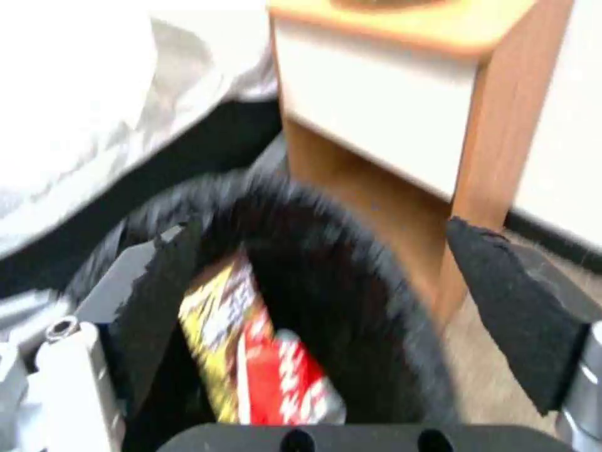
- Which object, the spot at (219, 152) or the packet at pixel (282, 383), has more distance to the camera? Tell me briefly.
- That would be the spot at (219, 152).
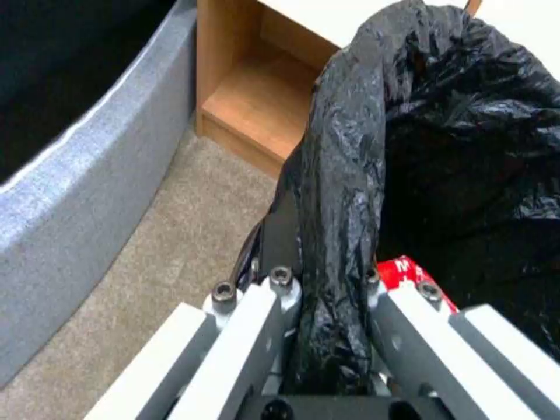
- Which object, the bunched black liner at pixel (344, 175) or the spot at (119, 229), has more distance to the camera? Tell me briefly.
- That would be the spot at (119, 229).
